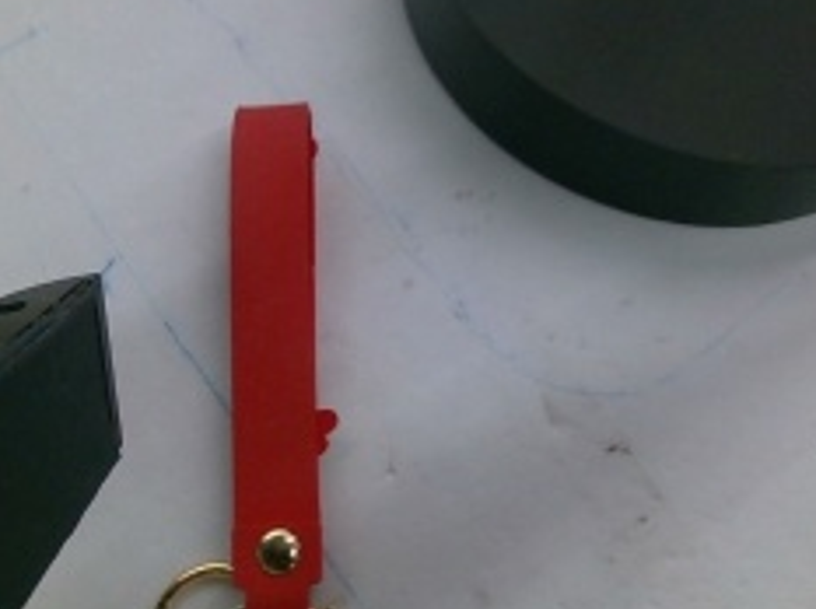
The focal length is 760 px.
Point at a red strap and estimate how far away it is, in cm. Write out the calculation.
Position in the image: (281, 425)
Edges: (232, 369), (313, 369)
Size in the image = 313 - 232 = 81 px
Physical size ≈ 1.6 cm
Depth = focal length · physical size / size in the image = 760 · 1.6 / 81 = 15.0 cm
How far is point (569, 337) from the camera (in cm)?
16.7
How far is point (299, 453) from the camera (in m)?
0.144
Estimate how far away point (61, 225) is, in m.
0.171
